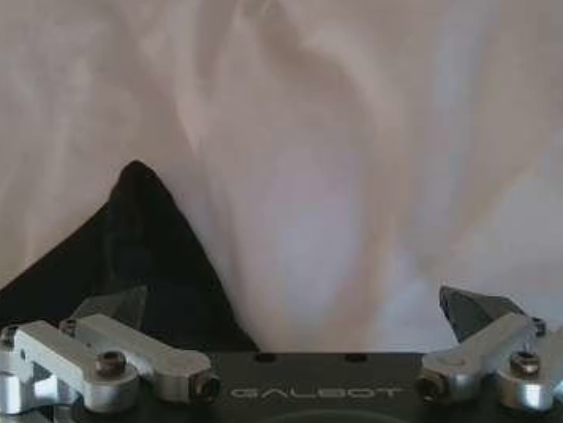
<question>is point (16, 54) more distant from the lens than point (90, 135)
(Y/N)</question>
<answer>Y.</answer>
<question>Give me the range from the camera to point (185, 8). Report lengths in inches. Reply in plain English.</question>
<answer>The depth is 15.8 in.</answer>
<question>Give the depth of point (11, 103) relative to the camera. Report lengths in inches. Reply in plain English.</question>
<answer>Maybe 18.0 in.</answer>
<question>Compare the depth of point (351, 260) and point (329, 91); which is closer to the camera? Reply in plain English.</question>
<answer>Closer: point (351, 260)</answer>
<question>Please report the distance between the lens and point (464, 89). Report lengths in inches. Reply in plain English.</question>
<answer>Maybe 9.7 in.</answer>
